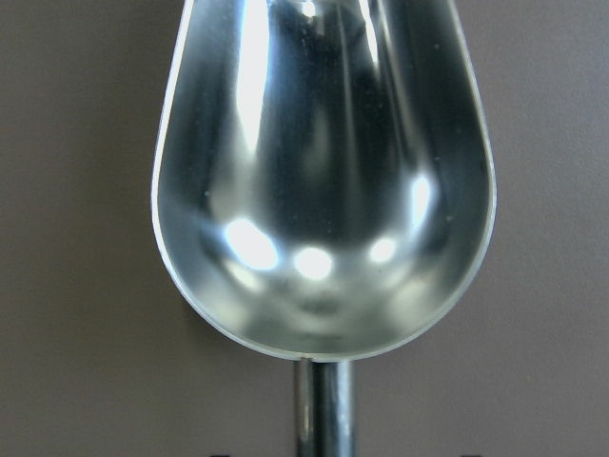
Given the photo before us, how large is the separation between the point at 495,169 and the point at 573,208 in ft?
0.108

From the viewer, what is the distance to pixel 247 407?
0.582 feet

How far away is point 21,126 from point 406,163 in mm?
148

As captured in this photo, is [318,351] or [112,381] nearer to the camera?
[318,351]

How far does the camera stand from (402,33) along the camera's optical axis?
149 mm

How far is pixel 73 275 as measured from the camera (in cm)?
17.6

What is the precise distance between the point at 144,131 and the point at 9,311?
0.302 feet

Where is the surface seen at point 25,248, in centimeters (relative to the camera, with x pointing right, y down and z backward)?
(-11.2, 0.9, -17.6)

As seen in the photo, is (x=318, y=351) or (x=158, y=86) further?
(x=158, y=86)

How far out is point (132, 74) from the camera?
168 mm

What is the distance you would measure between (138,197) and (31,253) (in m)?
0.049

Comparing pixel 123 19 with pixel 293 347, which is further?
pixel 123 19

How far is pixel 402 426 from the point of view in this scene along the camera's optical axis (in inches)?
6.92

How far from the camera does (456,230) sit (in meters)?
0.149

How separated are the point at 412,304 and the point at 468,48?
97 mm

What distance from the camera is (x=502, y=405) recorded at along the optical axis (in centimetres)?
17.3

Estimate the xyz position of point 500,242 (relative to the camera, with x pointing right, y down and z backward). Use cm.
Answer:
(7.4, 0.6, -16.8)

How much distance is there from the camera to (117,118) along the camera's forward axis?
0.557 feet

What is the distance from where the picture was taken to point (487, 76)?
0.164 m

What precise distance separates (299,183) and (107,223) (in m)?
0.080

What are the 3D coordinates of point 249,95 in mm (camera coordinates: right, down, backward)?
(-19, -45, -149)
